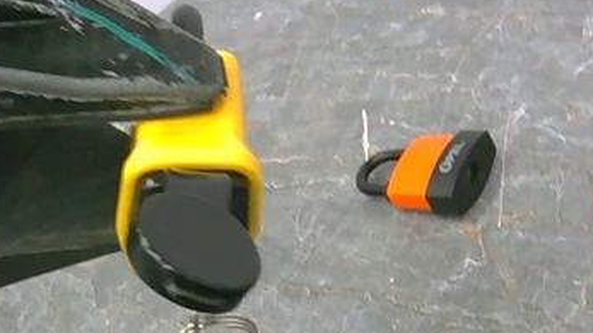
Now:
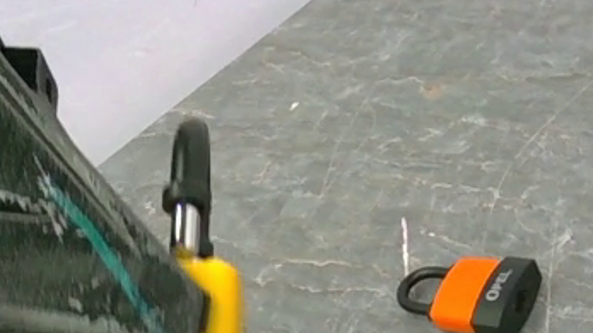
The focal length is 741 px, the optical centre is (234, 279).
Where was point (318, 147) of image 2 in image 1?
[281, 52]
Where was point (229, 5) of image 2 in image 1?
out of view
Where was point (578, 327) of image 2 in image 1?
[531, 193]
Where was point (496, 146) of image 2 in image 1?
[454, 33]
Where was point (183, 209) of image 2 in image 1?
moved
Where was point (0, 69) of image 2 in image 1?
moved
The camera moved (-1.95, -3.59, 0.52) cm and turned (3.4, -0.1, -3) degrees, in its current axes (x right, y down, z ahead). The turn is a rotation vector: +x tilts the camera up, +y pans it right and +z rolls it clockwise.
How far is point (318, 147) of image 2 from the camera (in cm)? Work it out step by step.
In image 1: (281, 52)
Lens distortion: small
With the camera's turn undone = (281, 52) rotated by (-3.4, 0.1, 3) degrees = (292, 102)
Parallax in y = 102 - 147 = -45 px
Pixels from centre = 102 - 279 = -177 px
Depth = (focal length · move down - pixels from centre · move ahead) / parallax = (741 · (-3.59) - (-177) · 0.52) / (-45) = (-2660.19 - (-92.04)) / (-45) = -2568.15 / (-45) = 57.1 cm
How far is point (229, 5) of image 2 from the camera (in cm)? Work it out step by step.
In image 1: out of view, so can't triangulate
Depth ≈ 79.9 cm
